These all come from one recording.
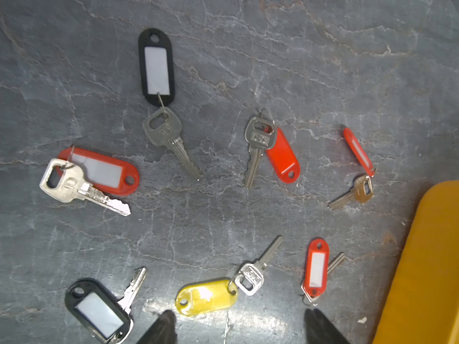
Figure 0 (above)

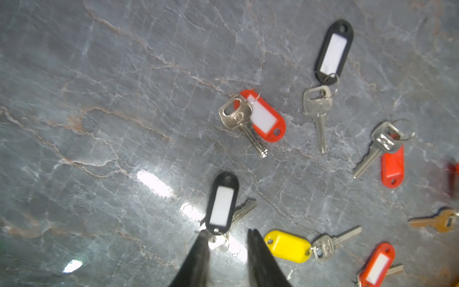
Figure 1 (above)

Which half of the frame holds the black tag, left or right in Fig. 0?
Left.
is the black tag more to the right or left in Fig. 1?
Right.
